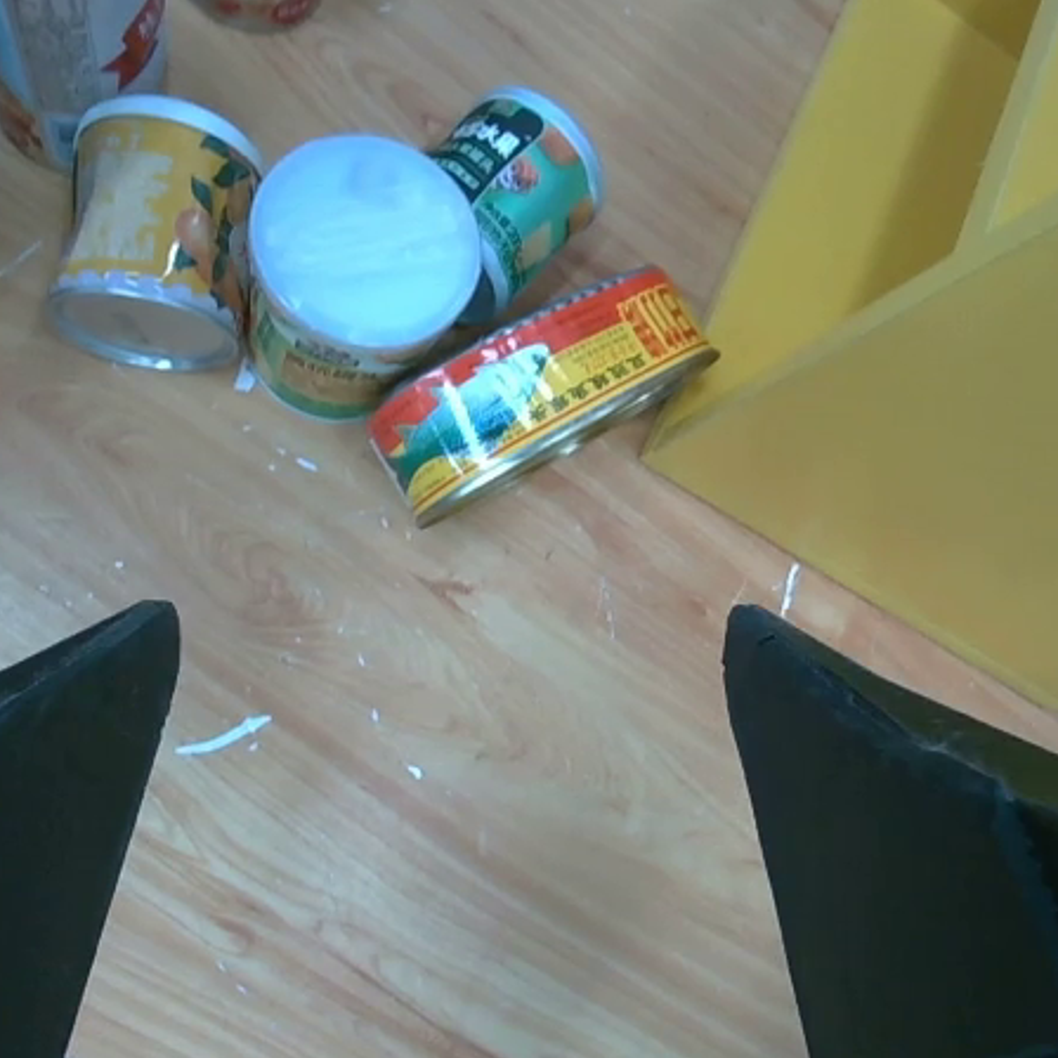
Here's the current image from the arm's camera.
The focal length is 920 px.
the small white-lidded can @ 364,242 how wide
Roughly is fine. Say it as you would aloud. three inches
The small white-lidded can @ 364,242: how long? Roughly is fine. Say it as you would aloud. four inches
